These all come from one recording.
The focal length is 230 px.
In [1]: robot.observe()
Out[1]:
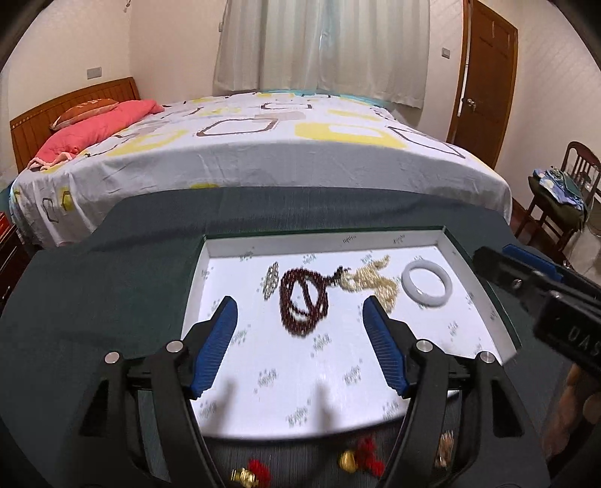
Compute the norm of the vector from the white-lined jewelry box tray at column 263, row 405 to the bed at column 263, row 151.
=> 0.431 m.
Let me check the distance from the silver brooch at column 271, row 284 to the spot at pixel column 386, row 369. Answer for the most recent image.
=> 0.181 m.
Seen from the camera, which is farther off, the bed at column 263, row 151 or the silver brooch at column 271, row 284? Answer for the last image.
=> The bed.
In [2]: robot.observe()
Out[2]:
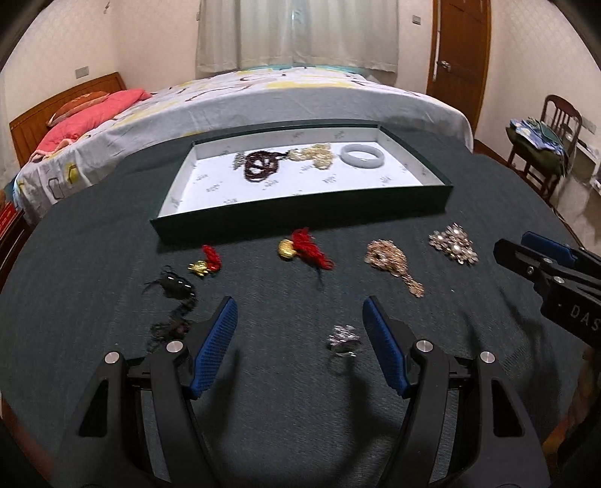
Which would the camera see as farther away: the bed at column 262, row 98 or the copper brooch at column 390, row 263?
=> The bed.
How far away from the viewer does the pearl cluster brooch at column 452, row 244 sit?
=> 0.191 m.
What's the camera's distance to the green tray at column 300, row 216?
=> 0.214 m.
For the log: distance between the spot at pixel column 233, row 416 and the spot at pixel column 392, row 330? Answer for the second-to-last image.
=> 0.146 m.
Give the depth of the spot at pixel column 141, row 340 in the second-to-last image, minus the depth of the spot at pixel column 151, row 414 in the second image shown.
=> 0.080 m.
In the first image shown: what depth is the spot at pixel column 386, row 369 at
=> 0.077 m.
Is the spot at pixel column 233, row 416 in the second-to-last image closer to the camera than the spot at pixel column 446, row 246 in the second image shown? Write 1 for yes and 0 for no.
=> 1
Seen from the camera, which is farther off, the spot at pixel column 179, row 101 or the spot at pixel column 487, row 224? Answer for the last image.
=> The spot at pixel column 179, row 101.
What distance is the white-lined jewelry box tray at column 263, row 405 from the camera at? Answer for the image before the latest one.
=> 0.149 m.
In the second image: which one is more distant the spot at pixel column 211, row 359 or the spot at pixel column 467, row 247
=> The spot at pixel column 467, row 247.
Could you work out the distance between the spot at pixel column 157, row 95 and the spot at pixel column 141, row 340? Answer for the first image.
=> 2.137 m.
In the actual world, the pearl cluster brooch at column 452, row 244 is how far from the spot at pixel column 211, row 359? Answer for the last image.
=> 0.220 m.
